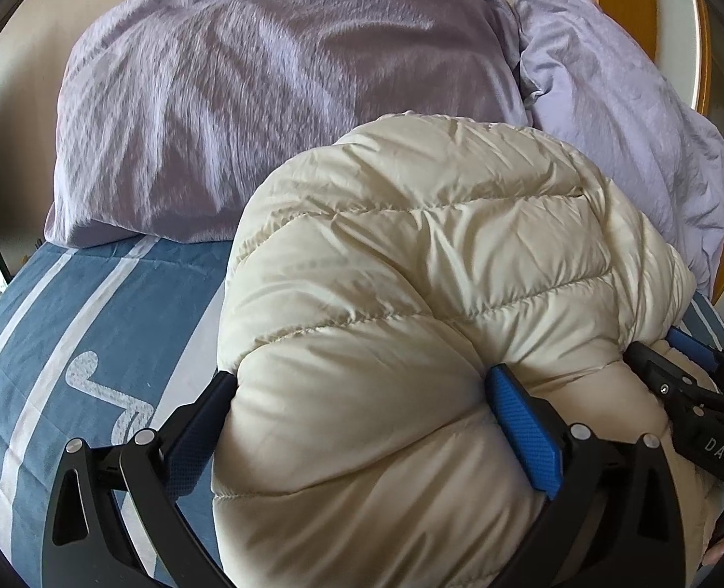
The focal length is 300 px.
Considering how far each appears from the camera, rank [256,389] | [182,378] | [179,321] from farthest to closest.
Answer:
1. [179,321]
2. [182,378]
3. [256,389]

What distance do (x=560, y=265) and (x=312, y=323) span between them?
0.10m

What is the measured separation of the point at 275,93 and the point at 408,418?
0.736 ft

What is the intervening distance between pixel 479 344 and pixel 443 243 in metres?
0.04

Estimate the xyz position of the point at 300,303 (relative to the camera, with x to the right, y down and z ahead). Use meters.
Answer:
(-0.019, 0.003, 0.093)

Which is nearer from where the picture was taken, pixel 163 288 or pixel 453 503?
pixel 453 503

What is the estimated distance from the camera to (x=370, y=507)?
67 mm

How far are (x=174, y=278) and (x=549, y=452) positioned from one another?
259 millimetres

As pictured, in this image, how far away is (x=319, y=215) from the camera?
0.11m

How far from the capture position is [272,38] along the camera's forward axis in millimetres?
157

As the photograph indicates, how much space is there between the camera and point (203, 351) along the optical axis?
0.16 metres

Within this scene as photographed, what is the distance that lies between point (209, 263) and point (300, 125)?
5.27 inches

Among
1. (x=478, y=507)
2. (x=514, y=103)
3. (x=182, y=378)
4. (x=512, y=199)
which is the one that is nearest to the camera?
(x=478, y=507)

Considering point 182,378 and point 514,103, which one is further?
point 514,103

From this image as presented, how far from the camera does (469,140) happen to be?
0.376ft

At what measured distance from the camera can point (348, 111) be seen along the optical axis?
7.43 inches

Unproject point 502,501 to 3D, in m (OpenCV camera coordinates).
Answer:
(0.041, 0.061, 0.064)

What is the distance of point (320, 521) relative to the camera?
6.2 cm

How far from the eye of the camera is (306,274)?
0.10 m

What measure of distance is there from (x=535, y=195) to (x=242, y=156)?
19.8cm

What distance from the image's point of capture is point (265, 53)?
16.3 cm

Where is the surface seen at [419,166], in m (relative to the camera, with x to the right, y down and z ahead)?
(0.023, -0.051, 0.110)
